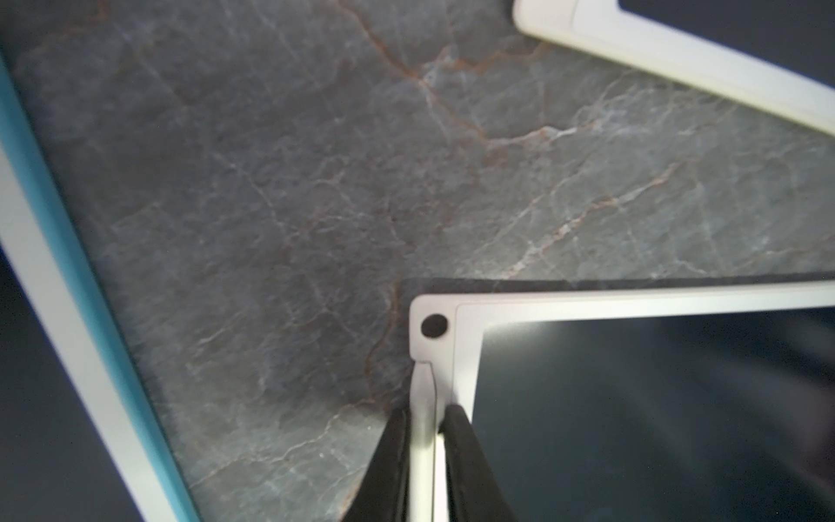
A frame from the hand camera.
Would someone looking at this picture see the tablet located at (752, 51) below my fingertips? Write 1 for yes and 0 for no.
0
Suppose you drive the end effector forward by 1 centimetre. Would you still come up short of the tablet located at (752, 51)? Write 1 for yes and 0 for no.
1
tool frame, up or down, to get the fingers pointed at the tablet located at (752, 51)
up
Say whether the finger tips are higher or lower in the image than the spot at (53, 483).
higher
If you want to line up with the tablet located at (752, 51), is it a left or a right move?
right
